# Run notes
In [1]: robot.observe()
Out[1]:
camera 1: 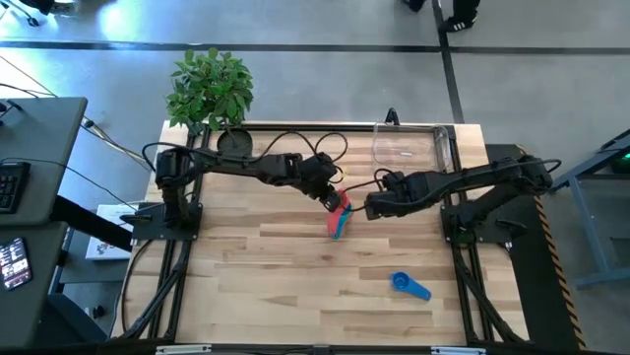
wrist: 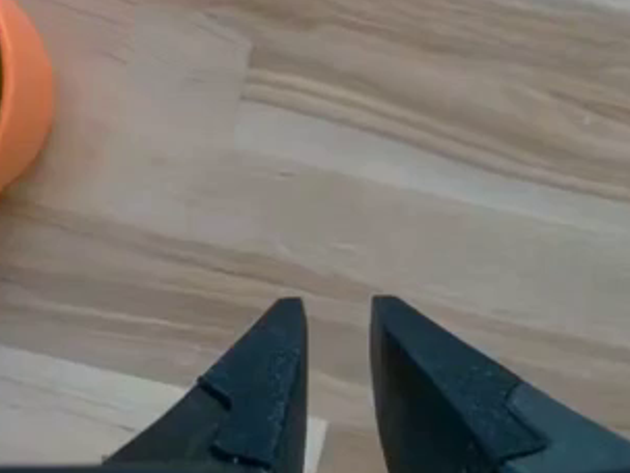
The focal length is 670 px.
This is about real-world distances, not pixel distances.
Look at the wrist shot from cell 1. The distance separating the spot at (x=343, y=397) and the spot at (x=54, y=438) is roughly 10.8 centimetres.
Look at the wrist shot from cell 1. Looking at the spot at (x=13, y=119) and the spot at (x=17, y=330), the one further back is the spot at (x=17, y=330).
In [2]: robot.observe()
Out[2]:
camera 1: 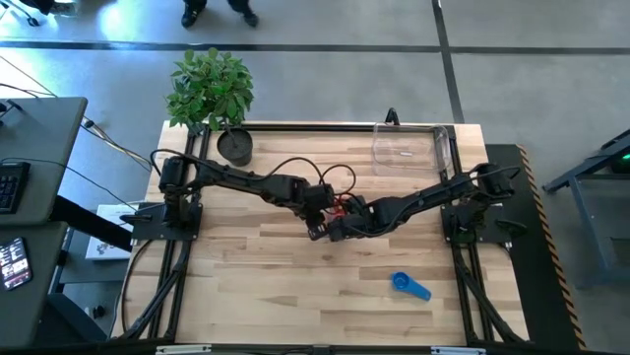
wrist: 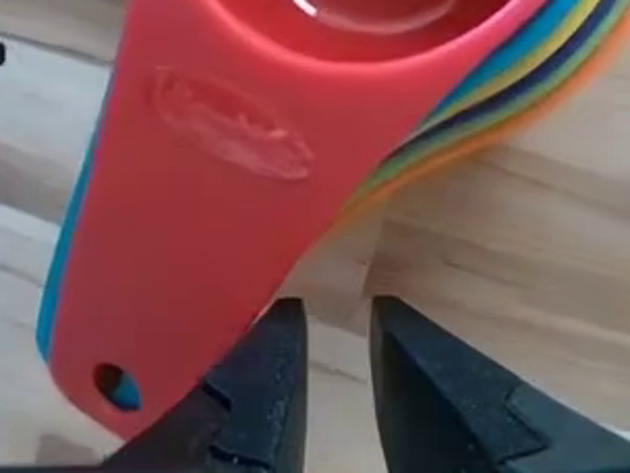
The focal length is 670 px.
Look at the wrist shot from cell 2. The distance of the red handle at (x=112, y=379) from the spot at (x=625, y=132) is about 12.0 centimetres.
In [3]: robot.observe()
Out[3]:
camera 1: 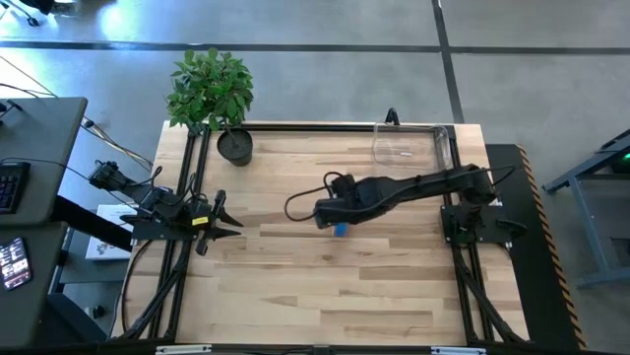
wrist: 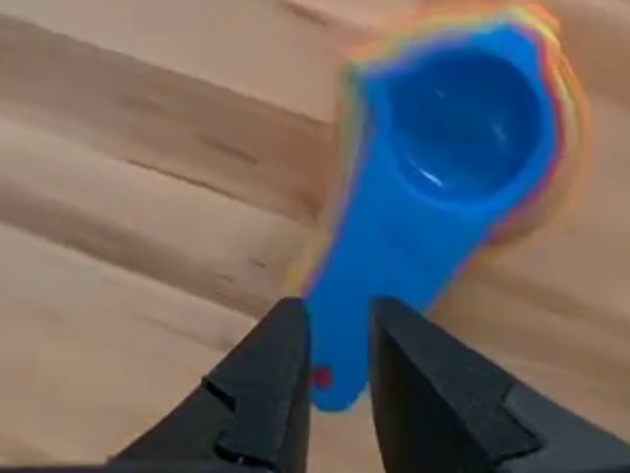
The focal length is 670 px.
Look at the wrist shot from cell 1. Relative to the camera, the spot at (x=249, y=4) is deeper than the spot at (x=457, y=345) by 14.4 centimetres.
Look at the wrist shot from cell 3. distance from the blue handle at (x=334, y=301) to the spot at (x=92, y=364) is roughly 13.4 centimetres
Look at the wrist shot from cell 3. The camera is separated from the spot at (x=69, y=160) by 29.2 centimetres.
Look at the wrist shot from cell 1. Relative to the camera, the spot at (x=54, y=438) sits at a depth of 24.7 centimetres.
